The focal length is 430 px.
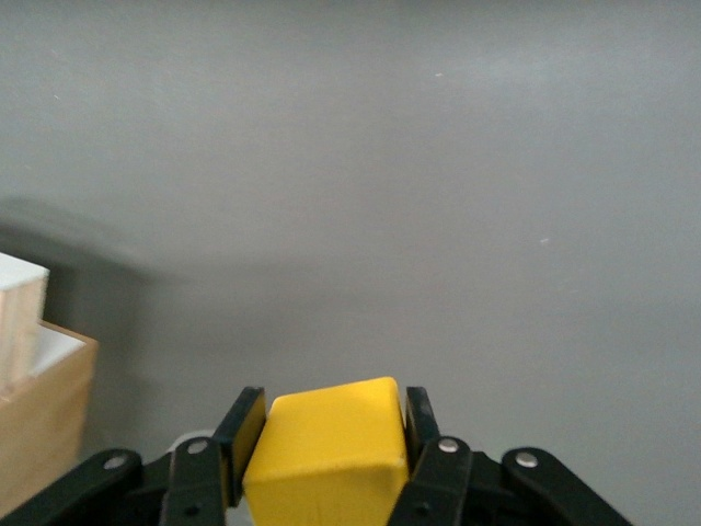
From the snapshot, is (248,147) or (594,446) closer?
(248,147)

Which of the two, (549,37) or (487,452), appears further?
(487,452)

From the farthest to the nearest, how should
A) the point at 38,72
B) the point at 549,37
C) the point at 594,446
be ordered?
1. the point at 594,446
2. the point at 38,72
3. the point at 549,37

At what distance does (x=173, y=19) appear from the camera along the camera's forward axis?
532 mm

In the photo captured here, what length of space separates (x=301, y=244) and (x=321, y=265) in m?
0.04

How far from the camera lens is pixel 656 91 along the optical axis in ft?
1.66

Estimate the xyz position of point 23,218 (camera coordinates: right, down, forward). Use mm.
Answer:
(-497, -69, 632)

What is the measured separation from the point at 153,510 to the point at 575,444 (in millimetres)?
717

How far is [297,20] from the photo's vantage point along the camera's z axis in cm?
52.0

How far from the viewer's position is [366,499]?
0.13 meters

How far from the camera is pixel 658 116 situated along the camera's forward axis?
1.685 ft

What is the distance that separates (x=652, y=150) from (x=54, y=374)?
2.845 feet

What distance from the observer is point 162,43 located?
542 mm

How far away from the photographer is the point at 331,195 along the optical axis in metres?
0.58

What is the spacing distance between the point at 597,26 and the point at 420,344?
0.46 metres

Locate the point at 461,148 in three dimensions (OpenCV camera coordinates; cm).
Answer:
(14.0, -15.0, 54.6)

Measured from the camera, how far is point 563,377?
2.058 ft

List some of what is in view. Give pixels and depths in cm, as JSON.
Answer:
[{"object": "block", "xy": [329, 449], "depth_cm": 13.1}]
